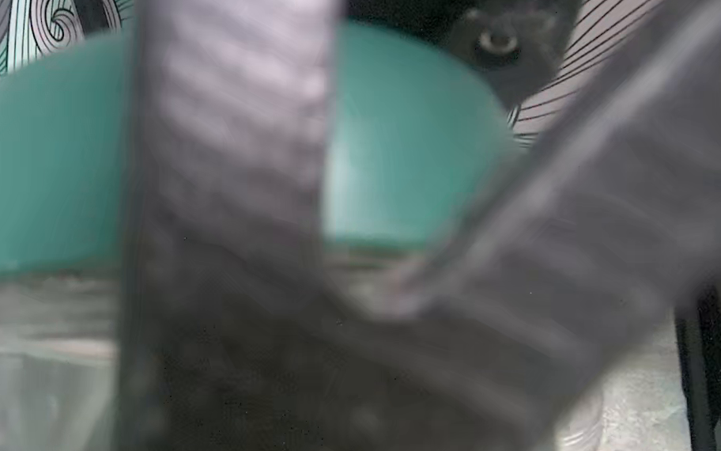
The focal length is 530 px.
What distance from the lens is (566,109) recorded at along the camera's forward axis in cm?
4.7

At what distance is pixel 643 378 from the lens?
0.45 m

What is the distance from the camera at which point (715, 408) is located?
16.79 inches

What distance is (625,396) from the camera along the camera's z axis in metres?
0.44

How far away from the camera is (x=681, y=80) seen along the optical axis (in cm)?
4.3

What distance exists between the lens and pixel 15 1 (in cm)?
62.8
